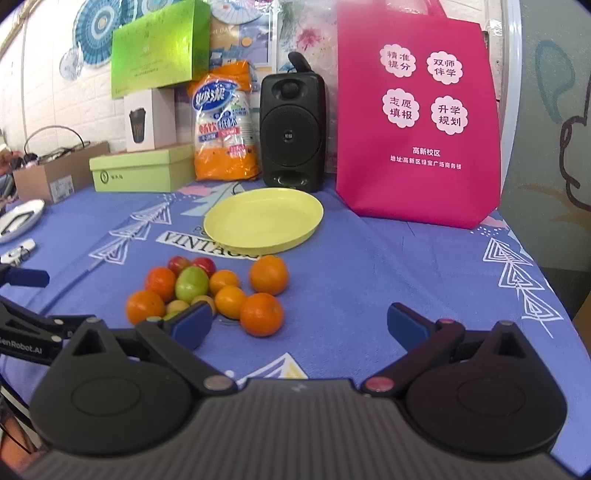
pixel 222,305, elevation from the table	1.5 centimeters
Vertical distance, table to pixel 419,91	21.3 centimeters
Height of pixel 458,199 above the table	4.6 centimeters
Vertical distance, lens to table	20.7 centimeters
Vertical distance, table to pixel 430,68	26.3 centimeters
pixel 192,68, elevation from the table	26.5 centimeters
